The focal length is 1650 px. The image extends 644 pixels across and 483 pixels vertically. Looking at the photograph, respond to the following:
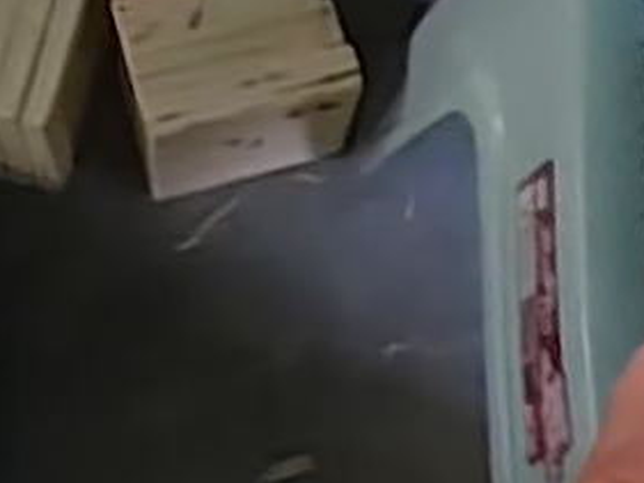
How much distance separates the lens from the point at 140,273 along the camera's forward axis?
0.74 m

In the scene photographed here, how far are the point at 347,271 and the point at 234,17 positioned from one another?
13.9 cm

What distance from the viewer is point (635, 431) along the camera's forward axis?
39.8 cm

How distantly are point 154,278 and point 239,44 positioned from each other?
125mm

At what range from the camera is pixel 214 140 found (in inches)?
27.05

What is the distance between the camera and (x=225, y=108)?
0.67 m

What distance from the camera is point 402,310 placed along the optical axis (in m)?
0.75

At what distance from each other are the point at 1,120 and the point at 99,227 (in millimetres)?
94

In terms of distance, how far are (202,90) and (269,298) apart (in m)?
0.12

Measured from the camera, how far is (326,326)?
75.4 centimetres

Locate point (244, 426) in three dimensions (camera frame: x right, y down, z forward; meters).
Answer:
(-0.035, 0.083, 0.738)

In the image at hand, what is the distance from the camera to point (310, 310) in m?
0.75

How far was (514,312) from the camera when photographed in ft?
1.63

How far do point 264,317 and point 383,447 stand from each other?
80mm

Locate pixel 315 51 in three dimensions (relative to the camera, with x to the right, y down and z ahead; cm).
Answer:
(-0.3, -7.6, 67.5)

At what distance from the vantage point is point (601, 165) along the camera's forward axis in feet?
1.48

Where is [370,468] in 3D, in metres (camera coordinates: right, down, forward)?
(0.022, 0.103, 0.744)
